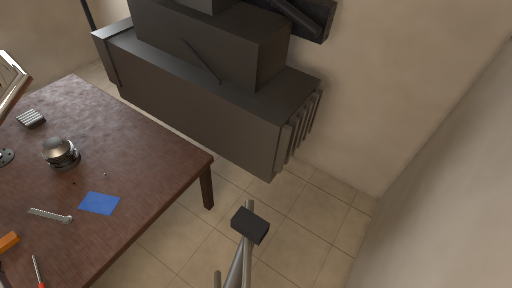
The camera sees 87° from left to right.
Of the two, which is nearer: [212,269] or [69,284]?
[69,284]

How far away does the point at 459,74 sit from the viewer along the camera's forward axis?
1.715 meters

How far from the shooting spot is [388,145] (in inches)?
91.63

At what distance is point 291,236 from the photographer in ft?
8.139

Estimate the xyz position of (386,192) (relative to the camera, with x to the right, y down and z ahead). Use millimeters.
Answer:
(1244, 462, 2600)

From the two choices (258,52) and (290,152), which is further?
(290,152)

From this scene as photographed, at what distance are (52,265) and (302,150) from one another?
7.471 ft

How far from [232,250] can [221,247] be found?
10.0 cm

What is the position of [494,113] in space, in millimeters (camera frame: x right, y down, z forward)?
(1017, -130, 1163)

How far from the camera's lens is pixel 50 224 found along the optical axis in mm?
1619

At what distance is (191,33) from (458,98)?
1.788 m

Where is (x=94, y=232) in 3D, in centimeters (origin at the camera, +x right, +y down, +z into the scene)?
(-95.1, 52.1, 160.6)

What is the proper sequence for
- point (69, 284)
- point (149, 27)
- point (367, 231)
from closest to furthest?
point (69, 284)
point (149, 27)
point (367, 231)

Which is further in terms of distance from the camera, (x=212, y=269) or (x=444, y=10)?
(x=212, y=269)

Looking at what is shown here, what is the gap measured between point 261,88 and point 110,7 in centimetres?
270.9

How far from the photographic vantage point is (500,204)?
0.793m

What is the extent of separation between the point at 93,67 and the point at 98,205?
300.1 cm

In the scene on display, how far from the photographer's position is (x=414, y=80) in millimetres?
1887

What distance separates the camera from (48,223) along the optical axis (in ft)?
5.323

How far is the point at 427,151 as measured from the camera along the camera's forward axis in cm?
191.7

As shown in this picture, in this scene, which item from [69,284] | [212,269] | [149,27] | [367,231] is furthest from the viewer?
[367,231]

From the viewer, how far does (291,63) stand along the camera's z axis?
7.751 ft

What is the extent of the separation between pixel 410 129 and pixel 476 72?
1.914 feet
